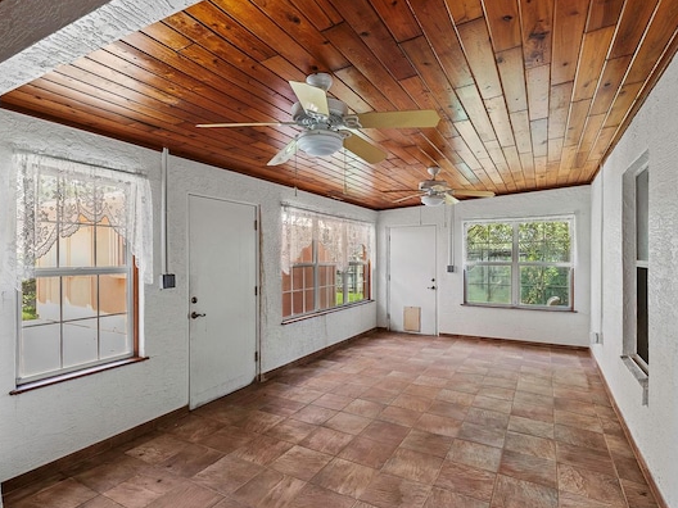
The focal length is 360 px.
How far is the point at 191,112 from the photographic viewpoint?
7.62 feet

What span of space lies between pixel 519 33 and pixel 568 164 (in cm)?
289

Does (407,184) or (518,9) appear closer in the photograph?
(518,9)

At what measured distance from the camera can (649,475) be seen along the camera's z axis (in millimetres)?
2145

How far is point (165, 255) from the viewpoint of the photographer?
120 inches

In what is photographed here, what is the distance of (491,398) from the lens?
11.4 feet

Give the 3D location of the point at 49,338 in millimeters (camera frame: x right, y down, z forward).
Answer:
(-1932, 563, 2415)

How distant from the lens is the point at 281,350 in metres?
4.36

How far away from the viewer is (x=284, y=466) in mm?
2391

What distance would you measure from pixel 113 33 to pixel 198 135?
1.51m

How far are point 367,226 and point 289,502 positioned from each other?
188 inches

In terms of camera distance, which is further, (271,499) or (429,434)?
(429,434)

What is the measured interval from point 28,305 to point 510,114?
337 centimetres

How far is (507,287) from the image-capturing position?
561 cm

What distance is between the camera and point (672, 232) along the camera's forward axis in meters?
1.75

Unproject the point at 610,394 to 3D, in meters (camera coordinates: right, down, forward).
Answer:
(2.55, 1.32, 3.36)

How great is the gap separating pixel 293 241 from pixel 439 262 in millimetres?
2762

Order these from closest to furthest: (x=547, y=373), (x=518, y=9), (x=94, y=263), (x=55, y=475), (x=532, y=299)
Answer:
(x=518, y=9) → (x=55, y=475) → (x=94, y=263) → (x=547, y=373) → (x=532, y=299)

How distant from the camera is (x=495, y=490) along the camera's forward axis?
6.95 ft

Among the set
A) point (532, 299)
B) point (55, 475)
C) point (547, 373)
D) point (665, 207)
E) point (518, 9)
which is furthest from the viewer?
point (532, 299)

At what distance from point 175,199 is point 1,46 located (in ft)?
5.65

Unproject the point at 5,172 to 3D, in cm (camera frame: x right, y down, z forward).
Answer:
(-195, -48, 214)

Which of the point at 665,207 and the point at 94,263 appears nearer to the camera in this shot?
the point at 665,207
